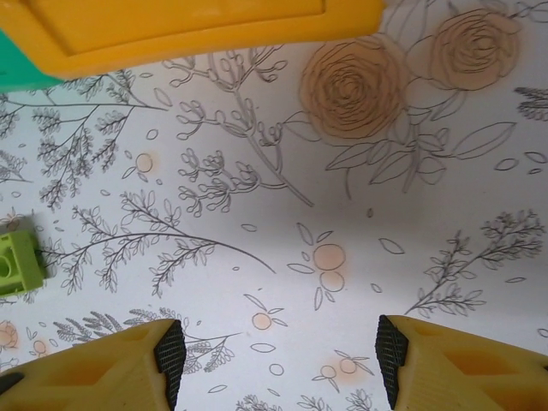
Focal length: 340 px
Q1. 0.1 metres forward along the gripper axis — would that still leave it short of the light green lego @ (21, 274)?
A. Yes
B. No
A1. B. No

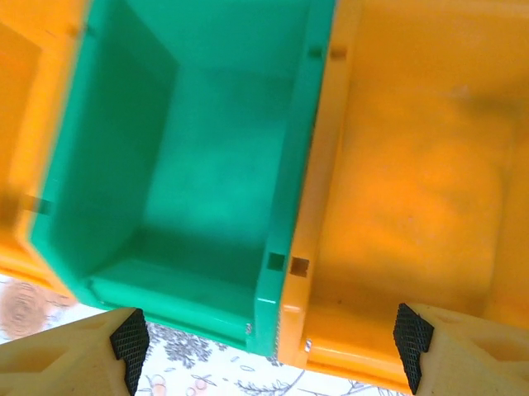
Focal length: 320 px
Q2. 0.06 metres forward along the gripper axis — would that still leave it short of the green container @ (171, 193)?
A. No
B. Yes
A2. B. Yes

